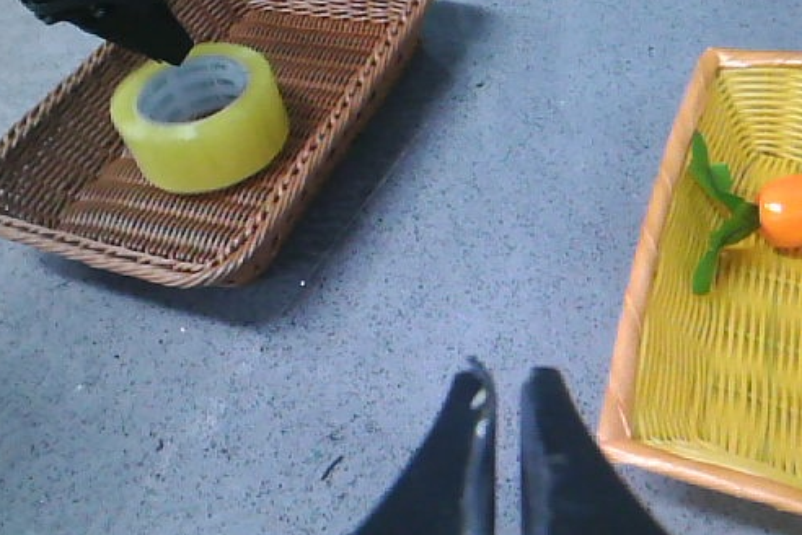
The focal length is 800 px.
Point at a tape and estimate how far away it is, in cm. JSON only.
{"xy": [202, 121], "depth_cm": 53.0}
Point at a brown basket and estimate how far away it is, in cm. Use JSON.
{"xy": [333, 10], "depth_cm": 69.1}
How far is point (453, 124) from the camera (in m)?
0.60
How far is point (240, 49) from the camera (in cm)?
59.8
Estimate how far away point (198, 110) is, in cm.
58.6
